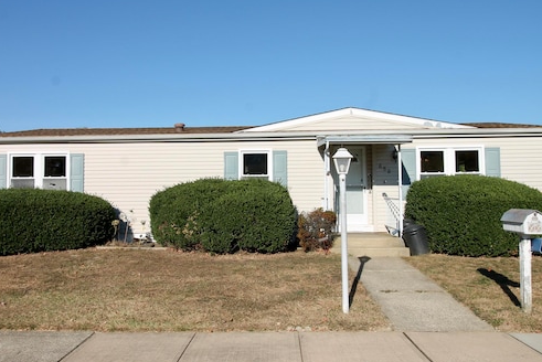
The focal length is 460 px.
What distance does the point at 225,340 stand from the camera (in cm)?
534

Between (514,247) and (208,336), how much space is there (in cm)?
773

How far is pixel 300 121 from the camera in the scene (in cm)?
1344

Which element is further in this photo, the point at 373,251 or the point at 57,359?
the point at 373,251

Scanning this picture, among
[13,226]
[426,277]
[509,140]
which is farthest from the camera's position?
[509,140]

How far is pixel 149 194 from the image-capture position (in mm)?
13074

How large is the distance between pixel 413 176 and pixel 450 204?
246cm

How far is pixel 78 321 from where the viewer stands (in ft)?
19.6

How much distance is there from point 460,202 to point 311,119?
4.87m

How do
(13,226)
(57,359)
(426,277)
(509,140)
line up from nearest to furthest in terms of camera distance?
(57,359) < (426,277) < (13,226) < (509,140)

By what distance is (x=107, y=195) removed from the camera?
13.1 metres

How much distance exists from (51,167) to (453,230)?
1096cm

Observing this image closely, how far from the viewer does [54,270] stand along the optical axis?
8815 mm

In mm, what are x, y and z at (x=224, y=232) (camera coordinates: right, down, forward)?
(-1044, 1150, 10202)

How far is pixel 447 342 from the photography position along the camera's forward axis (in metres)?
5.43

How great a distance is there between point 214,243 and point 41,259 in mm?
3836

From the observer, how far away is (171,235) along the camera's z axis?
10.7 m

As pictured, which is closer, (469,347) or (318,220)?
(469,347)

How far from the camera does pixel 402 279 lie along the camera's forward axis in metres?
8.47

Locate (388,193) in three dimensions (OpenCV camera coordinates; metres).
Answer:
(3.26, 0.36, 13.07)

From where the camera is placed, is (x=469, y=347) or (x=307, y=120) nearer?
(x=469, y=347)

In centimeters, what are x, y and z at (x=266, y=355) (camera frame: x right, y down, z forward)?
(-5, 186, 485)

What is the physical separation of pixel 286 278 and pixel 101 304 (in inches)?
127
